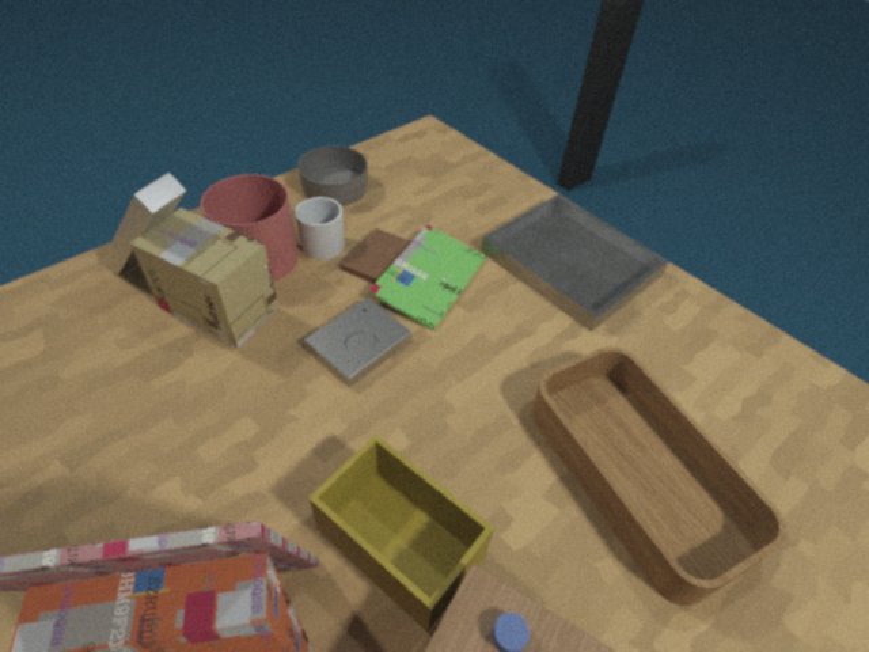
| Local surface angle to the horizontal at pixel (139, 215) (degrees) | 90 degrees |
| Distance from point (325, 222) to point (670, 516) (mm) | 492 millimeters |
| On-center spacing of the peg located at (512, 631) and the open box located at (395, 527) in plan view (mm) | 109 millimeters |
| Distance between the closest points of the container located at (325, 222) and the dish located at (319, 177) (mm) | 49 millimeters |
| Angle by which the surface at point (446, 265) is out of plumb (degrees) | 80 degrees |
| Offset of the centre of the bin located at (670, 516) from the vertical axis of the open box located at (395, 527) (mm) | 220 millimeters |
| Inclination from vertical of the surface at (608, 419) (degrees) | 90 degrees |
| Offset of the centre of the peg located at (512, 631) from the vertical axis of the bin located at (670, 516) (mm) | 205 millimeters |
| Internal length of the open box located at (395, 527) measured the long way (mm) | 108 millimeters |
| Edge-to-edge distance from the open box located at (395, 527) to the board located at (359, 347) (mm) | 92 millimeters |
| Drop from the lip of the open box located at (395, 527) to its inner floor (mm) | 55 millimeters |
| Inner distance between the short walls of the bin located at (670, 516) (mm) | 203 millimeters |
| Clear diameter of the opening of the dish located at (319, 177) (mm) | 88 millimeters |
